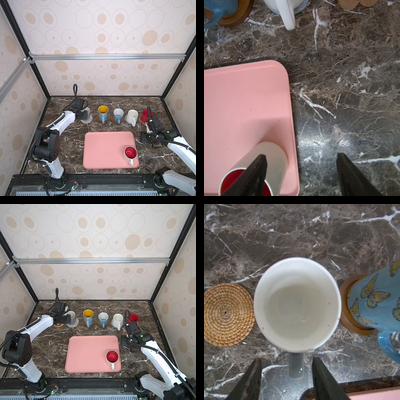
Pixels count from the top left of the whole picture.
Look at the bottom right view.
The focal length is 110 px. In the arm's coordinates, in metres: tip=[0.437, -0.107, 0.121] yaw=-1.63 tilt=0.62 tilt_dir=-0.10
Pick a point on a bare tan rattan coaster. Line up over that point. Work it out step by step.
Bare tan rattan coaster: pixel (224, 314)
Where the gripper would land: (284, 341)
Gap right in the picture ≈ -0.108 m
Gap up in the picture ≈ 0.047 m
Picture right, in the arm's axes = (cos(yaw), sin(yaw)) = (cos(-1.63), sin(-1.63)) = (-0.059, -0.998)
Picture up, in the arm's axes = (-sin(yaw), cos(yaw)) = (0.998, -0.059)
Move = gap right · picture right + gap up · picture up = -0.108 · (-0.059, -0.998) + 0.047 · (0.998, -0.059) = (0.053, 0.105) m
Target = tip + move = (0.437, -0.107) + (0.053, 0.105) = (0.490, -0.002) m
Length of the move = √(0.053² + 0.105²) = 0.118 m
Lined up before the move (within 0.02 m)? 0.118 ≥ 0.02, so no
